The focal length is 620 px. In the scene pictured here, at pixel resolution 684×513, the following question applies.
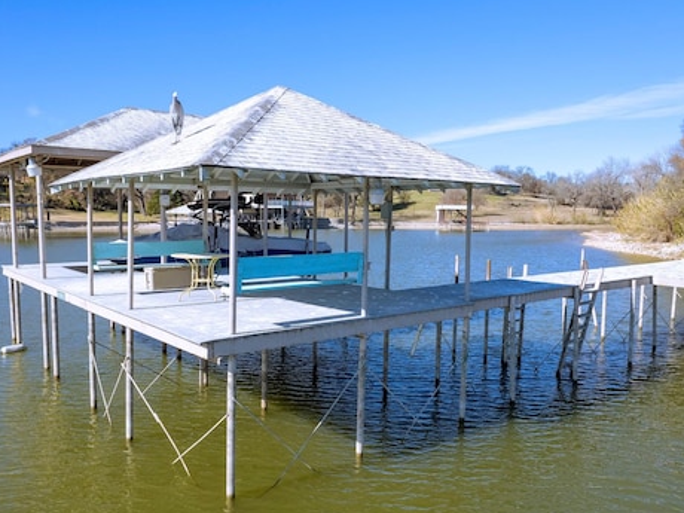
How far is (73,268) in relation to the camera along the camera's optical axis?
16905 millimetres

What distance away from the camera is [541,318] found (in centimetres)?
2085

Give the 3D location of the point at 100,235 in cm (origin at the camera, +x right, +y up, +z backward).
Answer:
(-2141, 184, -5629)

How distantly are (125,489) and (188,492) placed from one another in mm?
903

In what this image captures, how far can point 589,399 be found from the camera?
42.7 ft

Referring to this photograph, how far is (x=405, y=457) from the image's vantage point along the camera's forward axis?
396 inches

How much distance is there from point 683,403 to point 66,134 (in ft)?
51.5

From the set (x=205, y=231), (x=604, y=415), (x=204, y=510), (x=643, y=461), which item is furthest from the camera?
(x=205, y=231)

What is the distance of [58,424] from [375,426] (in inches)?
227

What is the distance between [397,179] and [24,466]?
733 cm

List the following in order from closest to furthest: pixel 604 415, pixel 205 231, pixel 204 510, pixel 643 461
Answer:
pixel 204 510 → pixel 643 461 → pixel 604 415 → pixel 205 231

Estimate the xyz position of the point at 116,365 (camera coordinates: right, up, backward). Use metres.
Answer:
(-5.47, -2.65, -15.34)

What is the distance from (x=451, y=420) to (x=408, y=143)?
5.40 m

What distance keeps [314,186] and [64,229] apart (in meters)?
55.0

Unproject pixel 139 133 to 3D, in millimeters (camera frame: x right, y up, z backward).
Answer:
(-5347, 3262, -16731)

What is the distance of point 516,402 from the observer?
1281 cm

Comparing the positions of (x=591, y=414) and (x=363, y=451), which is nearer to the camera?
(x=363, y=451)

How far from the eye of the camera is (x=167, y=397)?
12985mm

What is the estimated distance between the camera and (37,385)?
1369 centimetres

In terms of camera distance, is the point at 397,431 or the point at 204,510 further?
the point at 397,431

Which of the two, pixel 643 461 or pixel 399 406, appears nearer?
pixel 643 461

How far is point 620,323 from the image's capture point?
20.3m

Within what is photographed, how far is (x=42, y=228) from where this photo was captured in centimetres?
1543
